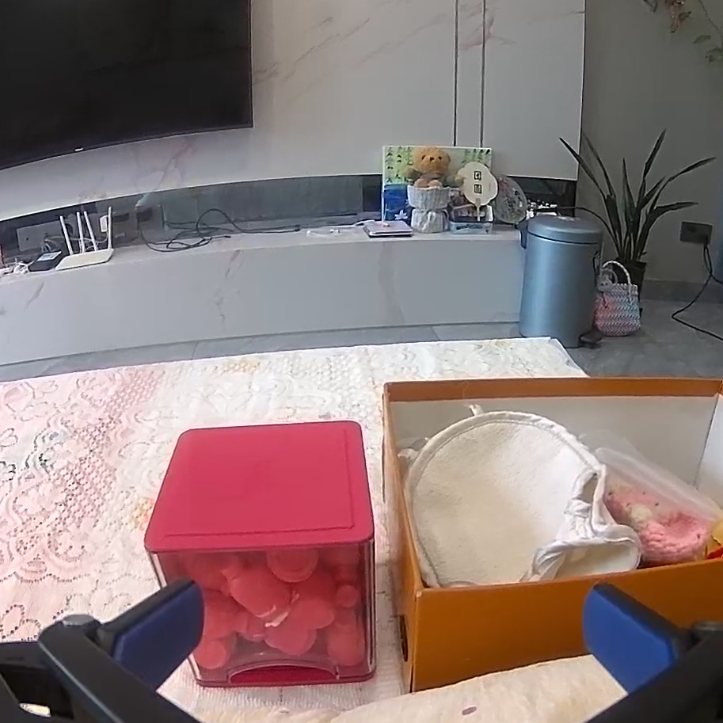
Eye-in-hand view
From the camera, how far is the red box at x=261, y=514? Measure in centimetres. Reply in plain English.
The red box at x=261, y=514 lies at roughly 29.9 cm from the camera.
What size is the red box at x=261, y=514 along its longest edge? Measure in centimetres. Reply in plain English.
The longest visible dimension of the red box at x=261, y=514 is 16.0 cm.
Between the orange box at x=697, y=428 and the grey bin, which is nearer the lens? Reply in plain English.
Comparing the grey bin with the orange box at x=697, y=428, the nearer to the camera is the orange box.
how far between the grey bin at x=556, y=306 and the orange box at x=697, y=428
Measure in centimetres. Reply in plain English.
A string stretched from the grey bin at x=556, y=306 to the orange box at x=697, y=428 would measure 140.6 cm.
